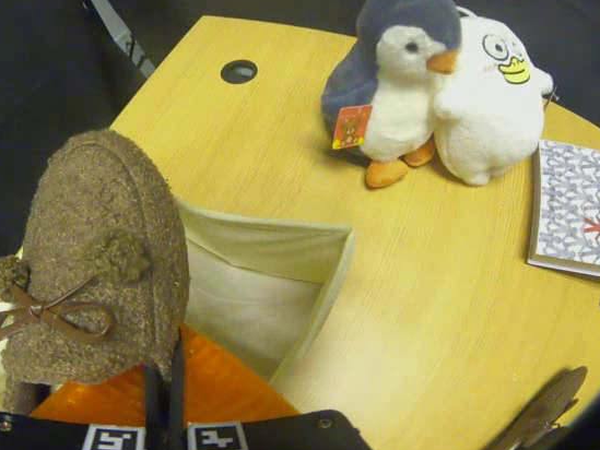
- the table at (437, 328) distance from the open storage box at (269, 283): 188 mm
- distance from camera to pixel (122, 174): 121 mm
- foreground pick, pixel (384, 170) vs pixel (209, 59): pixel (384, 170)
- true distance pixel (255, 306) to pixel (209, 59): 436 mm
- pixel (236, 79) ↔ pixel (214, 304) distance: 362 mm
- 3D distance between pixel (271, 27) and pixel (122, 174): 551 mm
